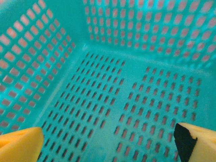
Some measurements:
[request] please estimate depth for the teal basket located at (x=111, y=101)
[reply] 7.5 inches.
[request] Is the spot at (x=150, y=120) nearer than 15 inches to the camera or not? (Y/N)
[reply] Y.
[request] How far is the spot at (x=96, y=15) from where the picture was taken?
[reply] 7.8 inches.
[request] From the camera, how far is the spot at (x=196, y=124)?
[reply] 6.0 inches.
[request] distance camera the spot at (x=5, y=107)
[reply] 6.3 inches.
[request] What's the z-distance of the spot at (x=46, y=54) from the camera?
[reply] 7.7 inches.
